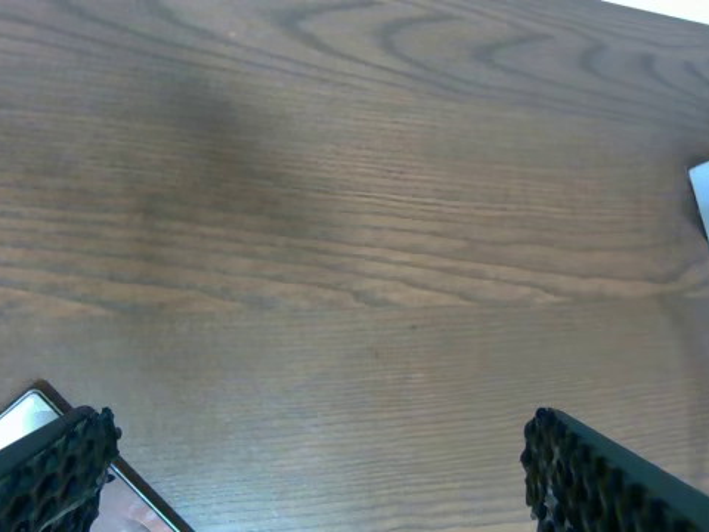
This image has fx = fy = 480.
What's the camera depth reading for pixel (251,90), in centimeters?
37.9
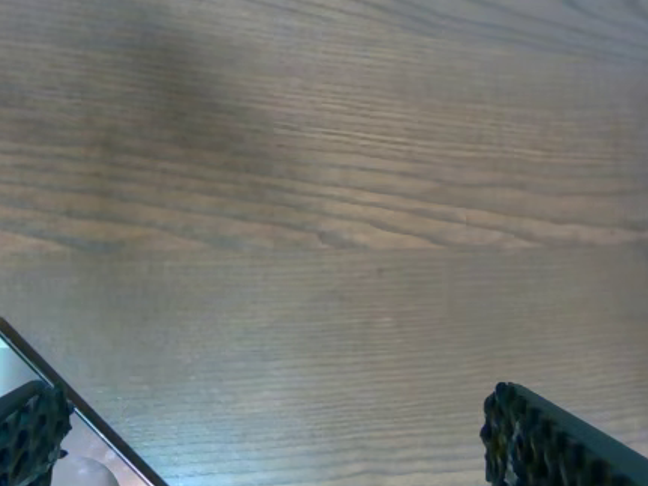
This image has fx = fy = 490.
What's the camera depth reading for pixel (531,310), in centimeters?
42.2
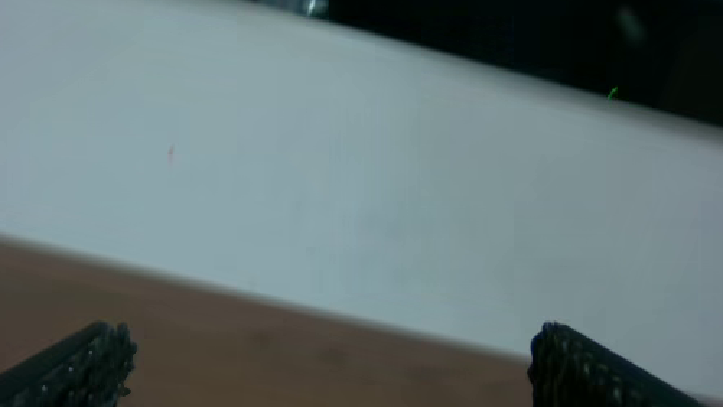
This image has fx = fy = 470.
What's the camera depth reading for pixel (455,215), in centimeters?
64.6
